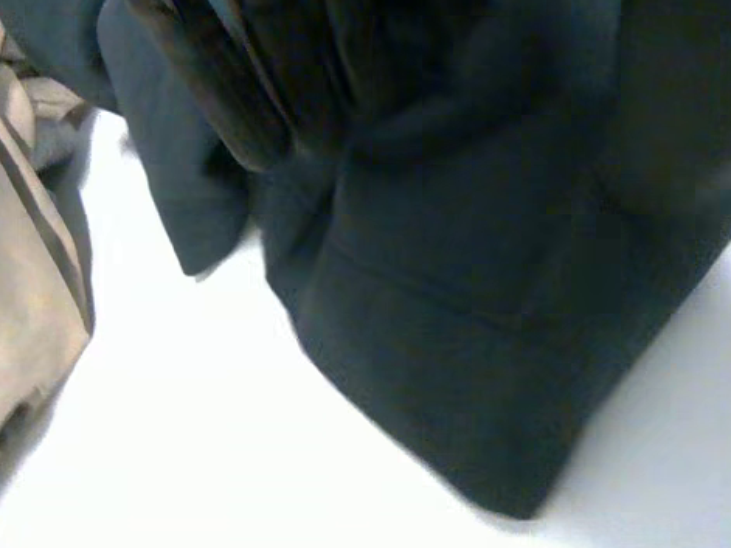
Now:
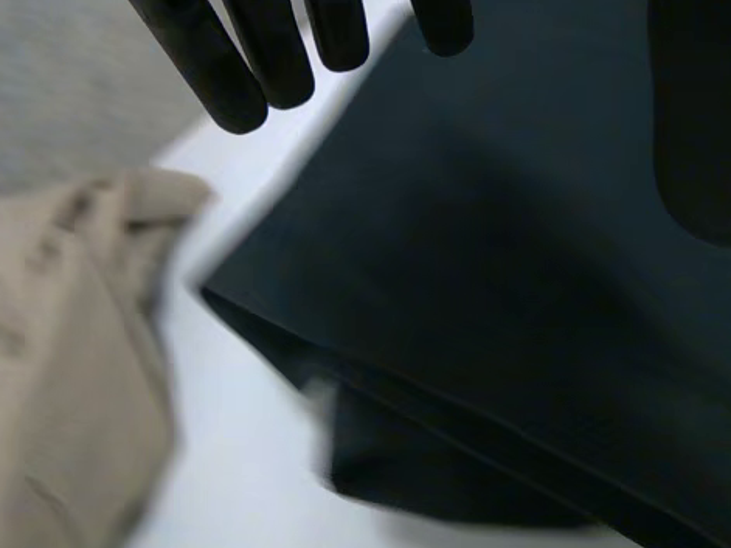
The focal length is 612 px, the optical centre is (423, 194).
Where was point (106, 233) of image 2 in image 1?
out of view
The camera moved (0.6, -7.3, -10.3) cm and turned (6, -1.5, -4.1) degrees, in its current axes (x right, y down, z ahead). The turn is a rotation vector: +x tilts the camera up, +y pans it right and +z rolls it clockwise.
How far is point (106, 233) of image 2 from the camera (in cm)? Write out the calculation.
Same point in image 1: out of view, so can't triangulate
Depth ≈ 41.0 cm
